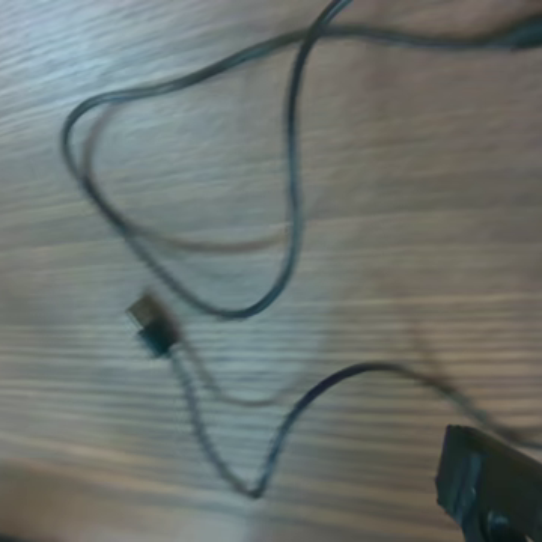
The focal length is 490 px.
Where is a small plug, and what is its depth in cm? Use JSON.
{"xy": [158, 333], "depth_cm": 24.3}
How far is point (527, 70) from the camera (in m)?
0.144
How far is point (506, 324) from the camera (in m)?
0.180
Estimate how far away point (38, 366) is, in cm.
30.2
